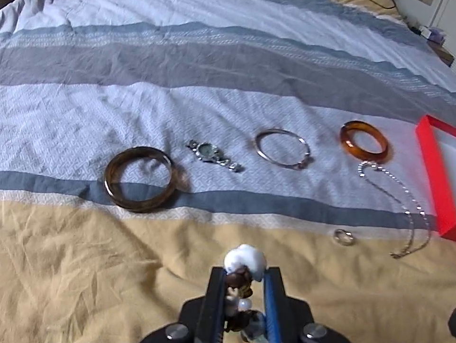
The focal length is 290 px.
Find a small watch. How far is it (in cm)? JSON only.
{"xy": [213, 155], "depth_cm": 30.8}
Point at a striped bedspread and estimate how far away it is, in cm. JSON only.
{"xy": [60, 240], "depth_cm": 21.6}
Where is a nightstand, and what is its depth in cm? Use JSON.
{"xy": [440, 51], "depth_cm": 137.9}
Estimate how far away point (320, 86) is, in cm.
44.1
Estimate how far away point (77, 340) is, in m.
0.174
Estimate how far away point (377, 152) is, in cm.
37.4
